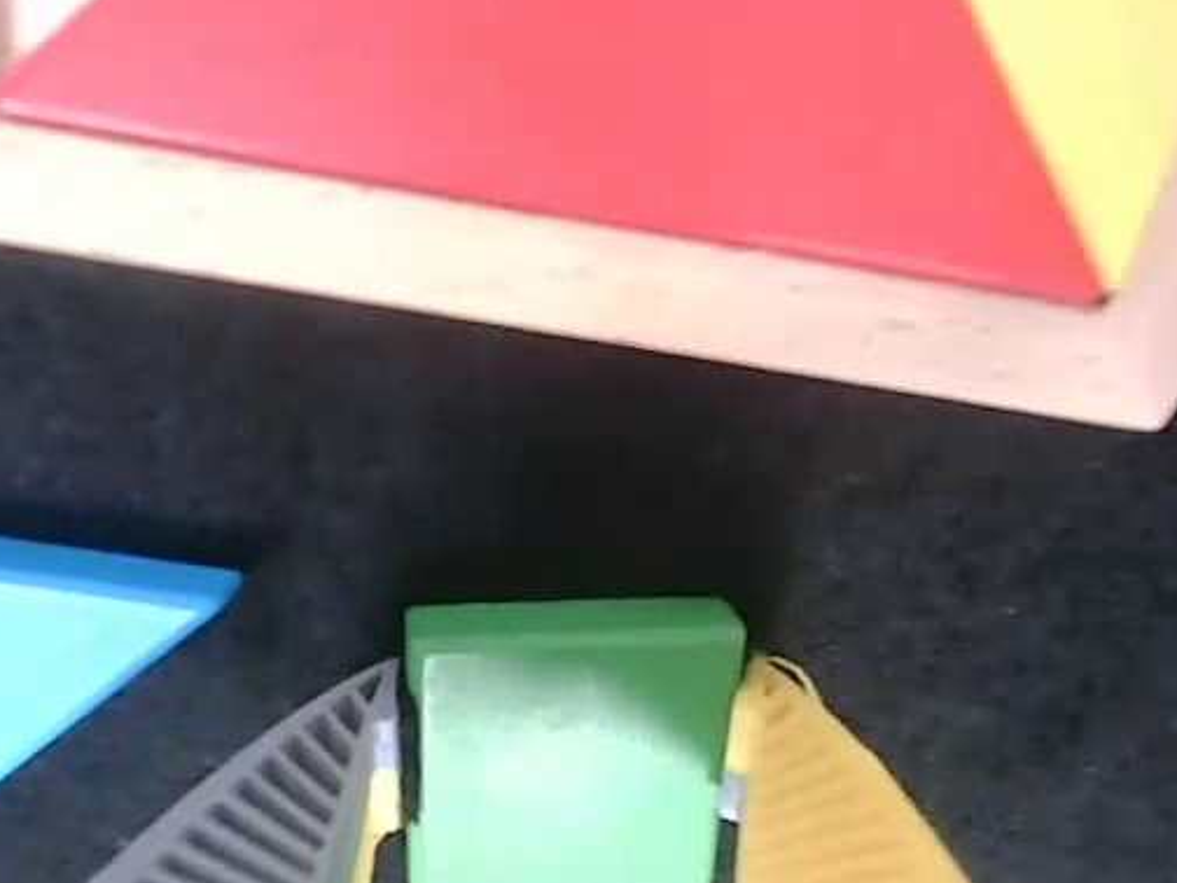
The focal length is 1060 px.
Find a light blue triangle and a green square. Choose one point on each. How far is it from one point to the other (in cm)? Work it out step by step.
Light blue triangle: at (22, 650), depth ~ 10.9 cm
Green square: at (570, 755), depth ~ 11.5 cm
Offset in the image plane ~ 5.8 cm
Depth offset = 11.5 - 10.9 = 0.6 cm
Straight-line distance = sqrt(offset in the image plane**2 + depth offset**2) = sqrt(5.8**2 + 0.6**2) = 5.8 cm
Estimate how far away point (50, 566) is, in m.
0.11
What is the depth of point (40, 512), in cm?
11.0
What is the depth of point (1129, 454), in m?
0.10
